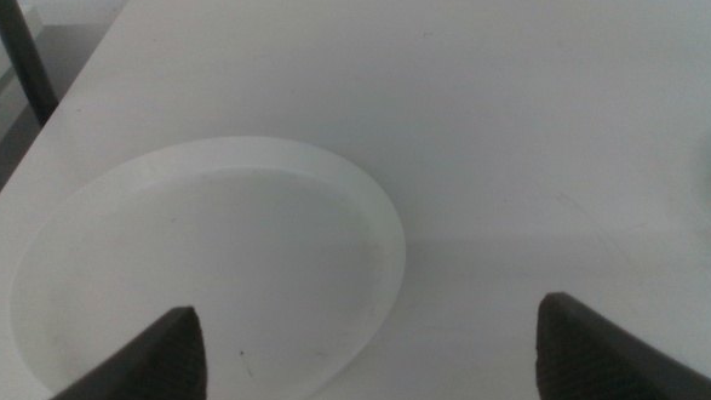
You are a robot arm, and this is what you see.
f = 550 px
Prompt: Quick one: depth of the spot at pixel <328, 352>? A rough figure will do. Answer in a sentence.
Response: The spot at pixel <328, 352> is at a depth of 0.24 meters.

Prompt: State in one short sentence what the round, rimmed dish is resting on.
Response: The dish is resting on a pale, flat surface.

Prompt: Which one is less deep in the scene, the white bowl near <200, 278> or the spot at pixel <96, 364>? Answer in a sentence.
Response: Out of the white bowl near <200, 278> and the spot at pixel <96, 364>, closest to the camera is the spot at pixel <96, 364>.

Prompt: Which sits further from the lens, the spot at pixel <710, 203> or the spot at pixel <373, 80>? Answer in a sentence.
Response: For the spot at pixel <373, 80> versus the spot at pixel <710, 203>, the deeper object is the spot at pixel <373, 80>.

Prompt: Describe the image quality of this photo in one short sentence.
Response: The photo is hazy and low in contrast, with washed-out colours.

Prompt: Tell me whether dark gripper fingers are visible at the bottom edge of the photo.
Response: Yes, two are visible.

